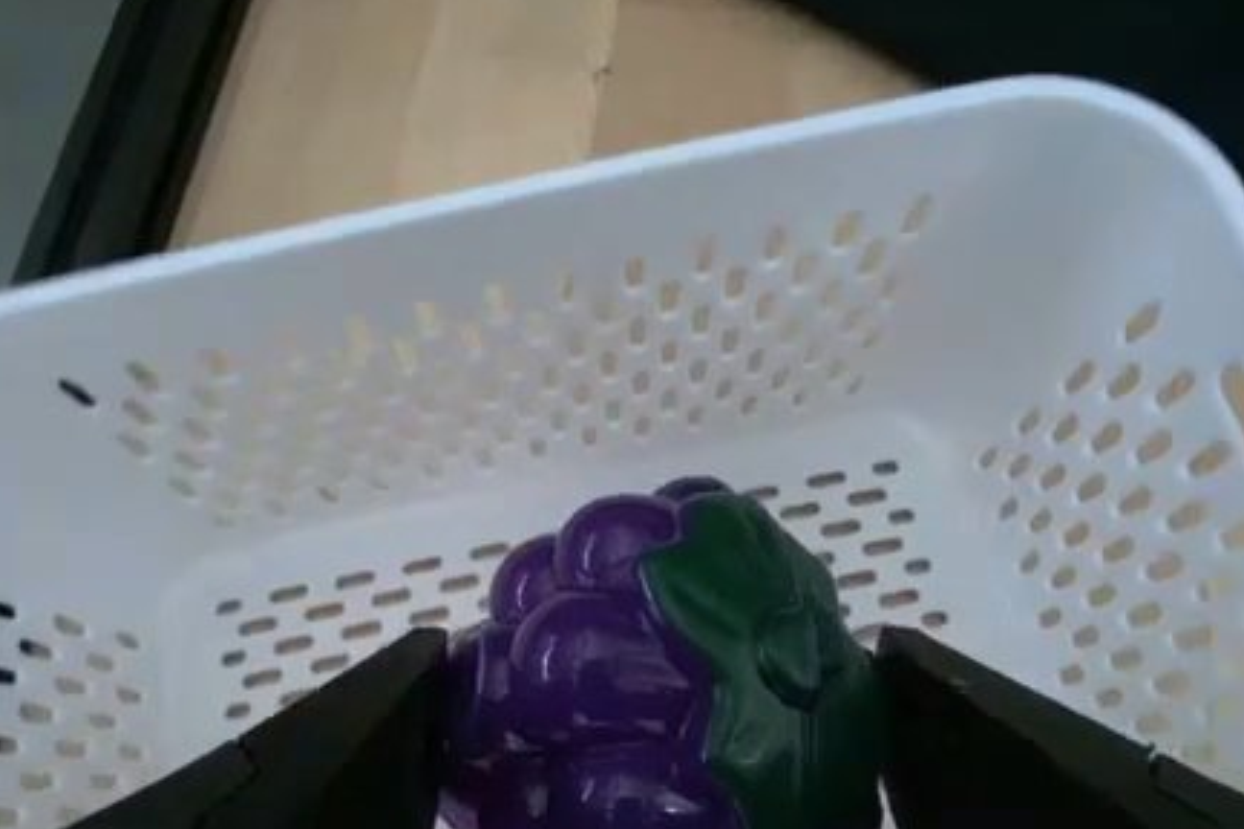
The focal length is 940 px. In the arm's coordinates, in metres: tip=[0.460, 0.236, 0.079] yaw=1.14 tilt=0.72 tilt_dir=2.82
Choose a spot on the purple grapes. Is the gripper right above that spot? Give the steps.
Purple grapes: pixel (643, 712)
Going straight down, the gripper lands at: (667, 669)
Error right in the image ~ -0.002 m
Error up in the image ~ -0.008 m
Image right, in the arm's axes = (cos(yaw), sin(yaw)) = (cos(1.14), sin(1.14)) = (0.418, 0.909)
Image up, in the arm's axes = (-sin(yaw), cos(yaw)) = (-0.909, 0.418)
Move = error right * image right + error up * image up = -0.002 * (0.418, 0.909) + (-0.008) * (-0.909, 0.418) = (0.006, -0.005) m
Goal = tip + move = (0.460, 0.236) + (0.006, -0.005) = (0.466, 0.231) m
Distance to move = sqrt(0.006**2 + (-0.005)**2) = 0.008 m
Lined up (within 0.02 m)? 0.008 < 0.02, so yes
